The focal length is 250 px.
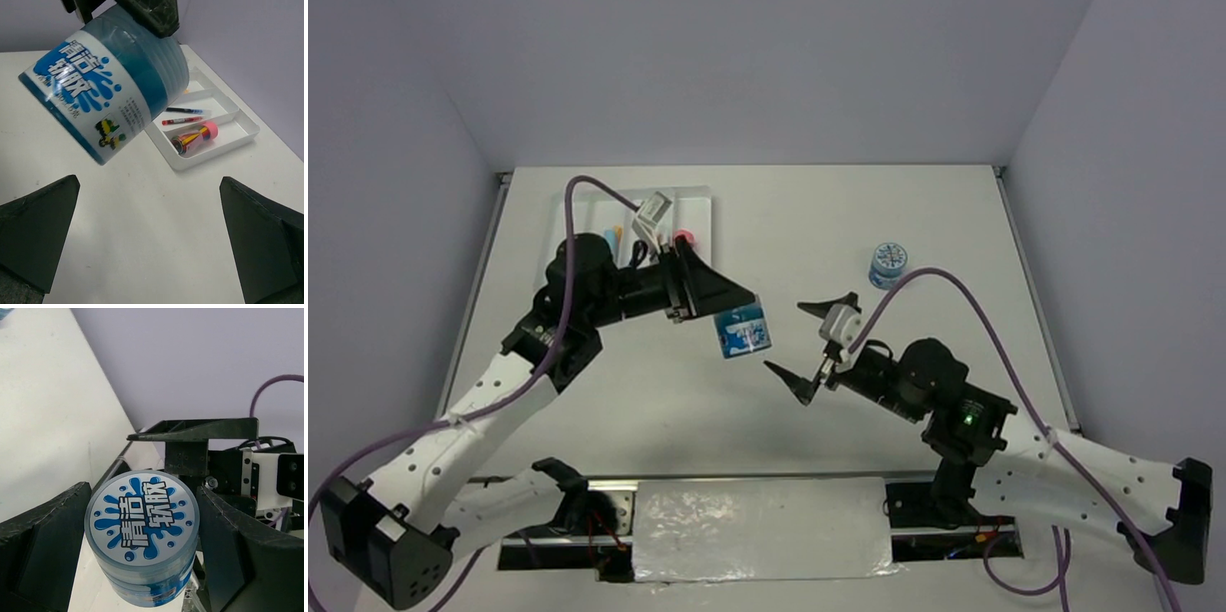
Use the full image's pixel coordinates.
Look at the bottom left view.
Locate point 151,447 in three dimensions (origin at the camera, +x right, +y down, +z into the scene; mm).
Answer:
(-1, -45, 857)

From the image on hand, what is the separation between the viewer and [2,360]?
1.457 feet

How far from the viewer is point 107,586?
1.761ft

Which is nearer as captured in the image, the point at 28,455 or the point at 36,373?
the point at 28,455

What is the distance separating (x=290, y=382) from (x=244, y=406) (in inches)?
4.98

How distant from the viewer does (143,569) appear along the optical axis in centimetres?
11.5

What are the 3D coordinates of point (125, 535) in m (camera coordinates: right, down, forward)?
(-0.014, 0.038, 0.126)

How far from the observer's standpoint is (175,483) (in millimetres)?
151

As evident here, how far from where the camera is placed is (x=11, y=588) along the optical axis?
0.068 metres

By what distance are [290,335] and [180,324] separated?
266 millimetres

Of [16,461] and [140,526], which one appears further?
[16,461]

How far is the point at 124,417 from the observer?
760 millimetres

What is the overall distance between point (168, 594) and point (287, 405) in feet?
2.211

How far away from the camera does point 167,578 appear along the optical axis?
0.125m

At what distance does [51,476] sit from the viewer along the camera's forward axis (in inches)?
18.81

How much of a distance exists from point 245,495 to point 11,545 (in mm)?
231

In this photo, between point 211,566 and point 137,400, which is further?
point 137,400

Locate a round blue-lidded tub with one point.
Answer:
[143,526]
